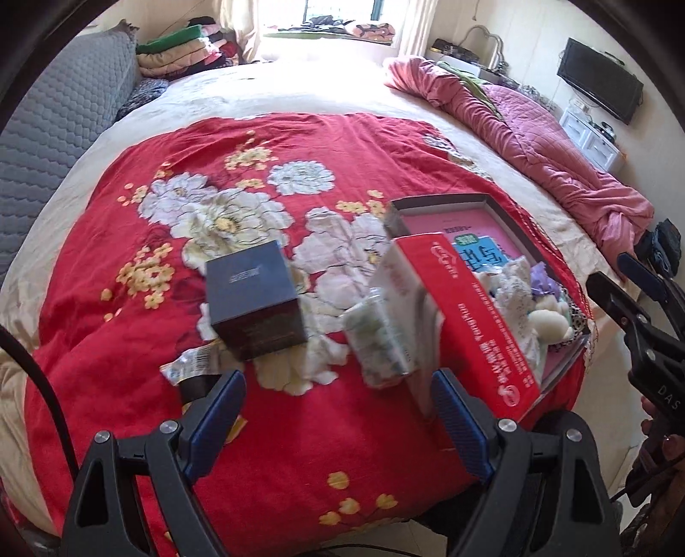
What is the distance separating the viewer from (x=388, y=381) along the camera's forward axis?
0.205m

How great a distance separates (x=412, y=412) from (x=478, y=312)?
10.8 cm

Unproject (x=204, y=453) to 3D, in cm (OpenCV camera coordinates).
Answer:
(-4.4, 5.0, 6.7)

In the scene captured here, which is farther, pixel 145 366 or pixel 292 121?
pixel 292 121

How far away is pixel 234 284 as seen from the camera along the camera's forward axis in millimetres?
204

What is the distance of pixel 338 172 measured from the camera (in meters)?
0.406

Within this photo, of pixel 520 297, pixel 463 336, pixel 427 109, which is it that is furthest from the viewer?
pixel 427 109

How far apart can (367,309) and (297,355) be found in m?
0.082

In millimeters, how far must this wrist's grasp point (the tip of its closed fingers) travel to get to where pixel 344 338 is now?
122

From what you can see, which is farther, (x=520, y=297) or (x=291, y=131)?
(x=291, y=131)

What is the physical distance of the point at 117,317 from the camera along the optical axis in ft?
0.745

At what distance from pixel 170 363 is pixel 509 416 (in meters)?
0.291

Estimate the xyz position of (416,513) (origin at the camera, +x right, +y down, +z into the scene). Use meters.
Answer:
(0.078, 0.219, 0.194)

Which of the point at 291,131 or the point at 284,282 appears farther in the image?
the point at 291,131

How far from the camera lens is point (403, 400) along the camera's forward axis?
0.225 m

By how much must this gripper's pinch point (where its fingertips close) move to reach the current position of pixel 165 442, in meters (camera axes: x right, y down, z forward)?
(-0.054, 0.009, -0.072)

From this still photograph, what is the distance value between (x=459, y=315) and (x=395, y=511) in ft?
0.602

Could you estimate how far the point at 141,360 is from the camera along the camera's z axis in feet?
0.670

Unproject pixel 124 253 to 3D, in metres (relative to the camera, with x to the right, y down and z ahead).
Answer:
(-0.298, -0.065, 0.268)

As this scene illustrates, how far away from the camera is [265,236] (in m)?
0.311

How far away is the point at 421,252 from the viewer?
8.22 inches

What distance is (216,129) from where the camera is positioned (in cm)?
43.8

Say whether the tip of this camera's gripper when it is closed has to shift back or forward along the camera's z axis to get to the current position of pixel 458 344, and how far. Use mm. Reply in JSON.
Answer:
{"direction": "forward", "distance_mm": 39}

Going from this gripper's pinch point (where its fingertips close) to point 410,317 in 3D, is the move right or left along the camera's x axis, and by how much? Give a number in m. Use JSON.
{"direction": "right", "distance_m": 0.056}

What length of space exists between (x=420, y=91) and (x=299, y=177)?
851mm

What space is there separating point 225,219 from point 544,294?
415 millimetres

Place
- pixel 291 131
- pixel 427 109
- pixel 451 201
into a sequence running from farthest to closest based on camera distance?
pixel 427 109, pixel 291 131, pixel 451 201
